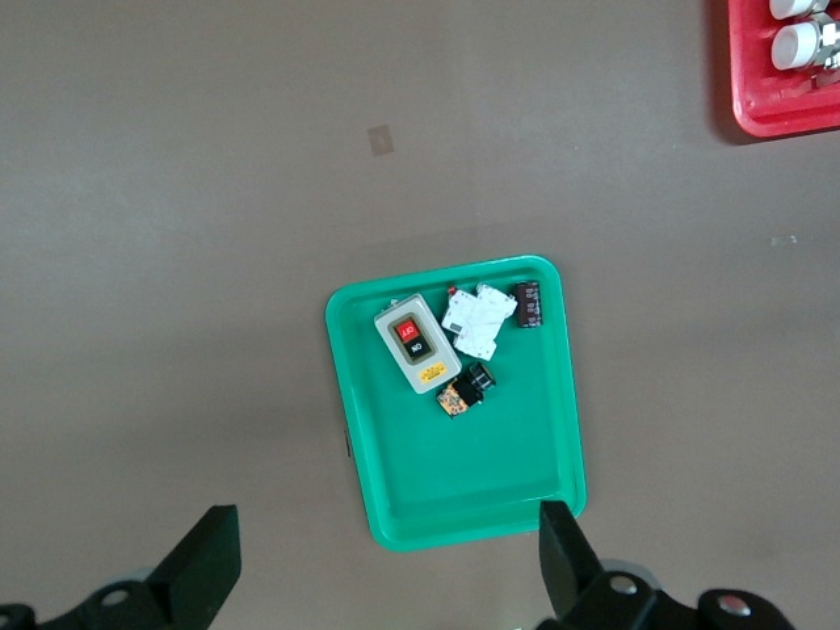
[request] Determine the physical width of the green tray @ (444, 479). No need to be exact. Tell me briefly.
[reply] The breadth of the green tray @ (444, 479) is about 267 mm.
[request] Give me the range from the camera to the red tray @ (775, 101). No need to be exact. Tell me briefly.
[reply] Along the camera's viewing axis, the red tray @ (775, 101) is 551 mm out.
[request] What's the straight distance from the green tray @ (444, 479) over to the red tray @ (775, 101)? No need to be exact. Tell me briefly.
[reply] The distance of the green tray @ (444, 479) from the red tray @ (775, 101) is about 572 mm.
